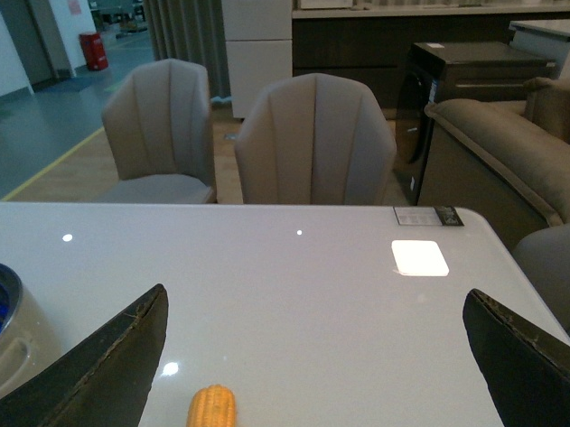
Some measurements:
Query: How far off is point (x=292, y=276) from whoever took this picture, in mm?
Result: 640mm, roughly.
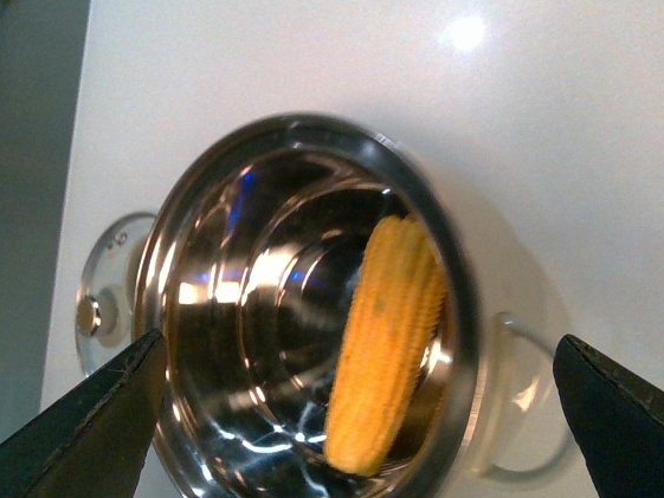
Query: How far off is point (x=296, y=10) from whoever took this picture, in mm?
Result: 452mm, roughly.
